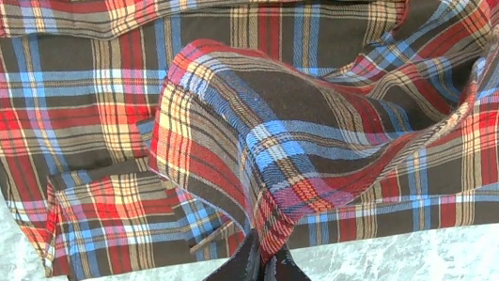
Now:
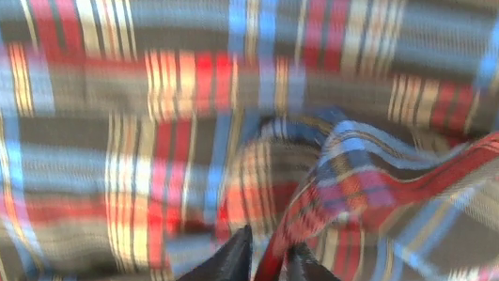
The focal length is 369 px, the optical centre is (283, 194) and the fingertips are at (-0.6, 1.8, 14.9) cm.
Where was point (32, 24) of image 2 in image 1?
out of view
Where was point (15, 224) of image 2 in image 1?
[42, 131]
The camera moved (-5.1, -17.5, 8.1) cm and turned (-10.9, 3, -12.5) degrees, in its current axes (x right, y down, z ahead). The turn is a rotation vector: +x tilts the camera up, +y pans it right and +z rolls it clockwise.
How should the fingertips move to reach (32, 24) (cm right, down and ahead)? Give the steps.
Match in image 1: out of view, so can't triangulate
Estimated depth ~ 14.8 cm
Right of the camera ~ -10.2 cm
Down from the camera ~ -6.9 cm
Offset = (right, down, depth) - fingertips = (-10.2, -6.9, 14.8) - (-0.6, 1.8, 14.9) = (-9.6, -8.7, -0.1) cm
If I closed now, would that point be between the fingertips? no
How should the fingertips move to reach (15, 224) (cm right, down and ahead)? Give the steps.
Match in image 1: (42, 131)
Lens distortion: small
Corrected for the turn = (42, 131) rotated by (10.9, -3, 12.5) degrees = (25, -8)
Shift in y = -8 - 224 = -232 px
Pixels from centre = -8 - 194 = -202 px
Depth = (focal length * move down - pixels from centre * move ahead) / shift = (369 * (-17.5) - (-202) * 8.1) / (-232) = (-6457.5 - (-1636.2)) / (-232) = -4821.3 / (-232) = 20.8 cm
Right of the camera ~ -15.3 cm
Down from the camera ~ 1.7 cm
Offset = (right, down, depth) - fingertips = (-15.3, 1.7, 20.8) - (-0.6, 1.8, 14.9) = (-14.7, -0.1, 5.9) cm
If I closed now, would that point be between the fingertips? no
